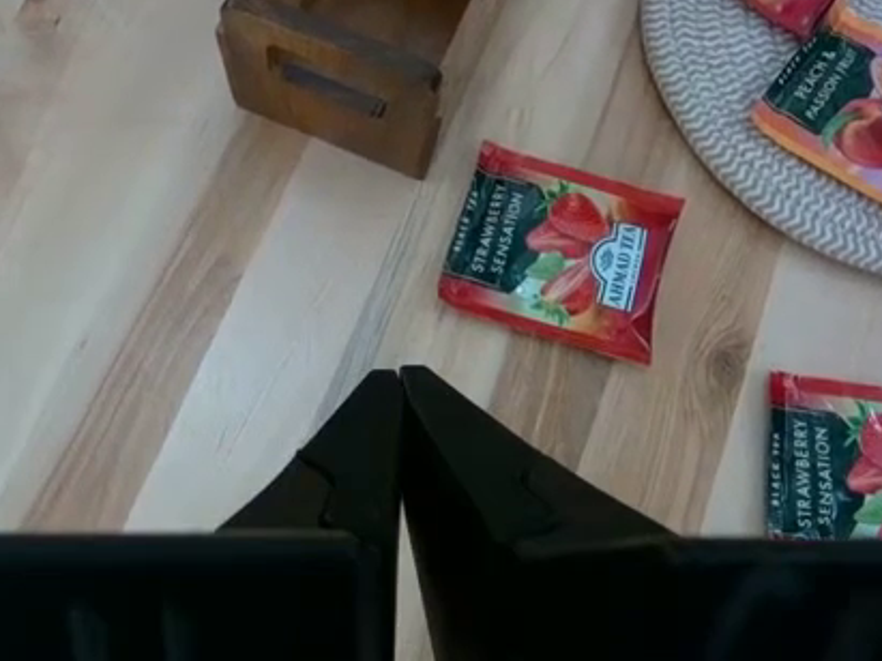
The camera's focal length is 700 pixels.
The 3D distance between the red sachet located at (880, 453) and the strawberry sachet located at (565, 232) comes to 125 millimeters.
The real width of the strawberry sachet located at (565, 232) is roughly 72 millimeters.
From the viewpoint of this photo, the red sachet located at (880, 453) is 228 millimeters away.
